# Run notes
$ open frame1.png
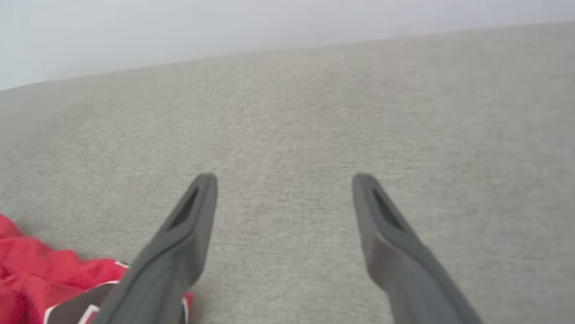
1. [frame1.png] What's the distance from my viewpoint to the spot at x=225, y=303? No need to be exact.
around 19 cm
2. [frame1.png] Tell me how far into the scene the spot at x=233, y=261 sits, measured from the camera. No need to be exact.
around 21 cm
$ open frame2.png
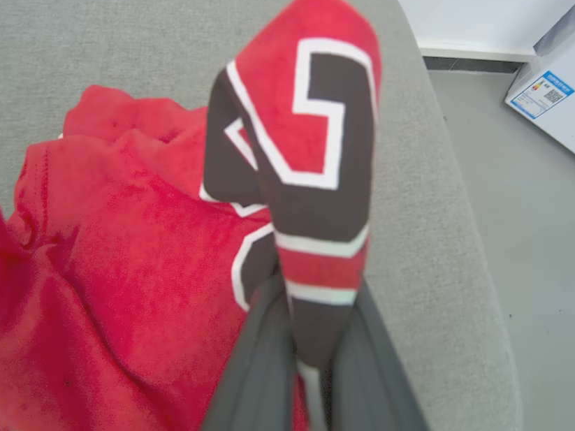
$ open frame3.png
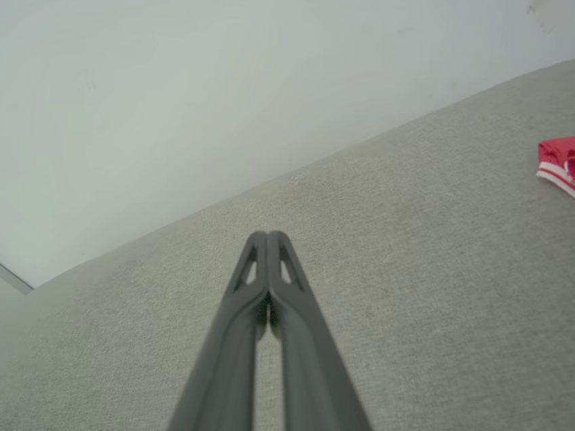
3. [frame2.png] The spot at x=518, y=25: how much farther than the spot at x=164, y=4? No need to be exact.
around 37 cm
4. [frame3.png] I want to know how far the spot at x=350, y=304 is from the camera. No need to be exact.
around 25 cm
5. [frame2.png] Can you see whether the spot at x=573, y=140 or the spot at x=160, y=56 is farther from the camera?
the spot at x=573, y=140
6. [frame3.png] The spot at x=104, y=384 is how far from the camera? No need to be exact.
around 30 cm
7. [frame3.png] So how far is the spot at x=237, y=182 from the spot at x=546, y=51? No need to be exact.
around 60 cm
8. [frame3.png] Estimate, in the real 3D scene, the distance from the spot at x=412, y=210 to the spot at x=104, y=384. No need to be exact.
around 34 cm
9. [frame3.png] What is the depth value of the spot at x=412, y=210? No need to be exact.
around 30 cm
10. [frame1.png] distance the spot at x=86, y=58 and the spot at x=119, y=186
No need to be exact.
around 58 cm
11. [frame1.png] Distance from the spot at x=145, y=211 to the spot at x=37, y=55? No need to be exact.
around 74 cm
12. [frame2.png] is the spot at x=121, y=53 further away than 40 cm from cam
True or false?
false
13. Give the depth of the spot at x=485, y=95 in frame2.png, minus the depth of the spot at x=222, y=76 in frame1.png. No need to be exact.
42 cm
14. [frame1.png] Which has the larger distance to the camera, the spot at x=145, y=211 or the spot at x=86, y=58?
the spot at x=86, y=58
